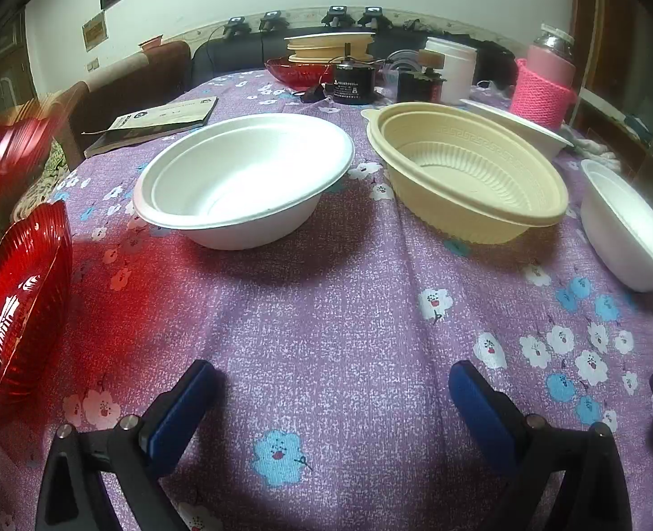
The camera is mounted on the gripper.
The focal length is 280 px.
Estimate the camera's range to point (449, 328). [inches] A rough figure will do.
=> approximately 5 inches
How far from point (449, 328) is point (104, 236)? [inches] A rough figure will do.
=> approximately 10 inches
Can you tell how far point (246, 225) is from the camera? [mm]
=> approximately 118 millimetres
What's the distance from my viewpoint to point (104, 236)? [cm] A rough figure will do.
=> approximately 17 centimetres
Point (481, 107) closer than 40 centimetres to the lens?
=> yes
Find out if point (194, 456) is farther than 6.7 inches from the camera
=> no
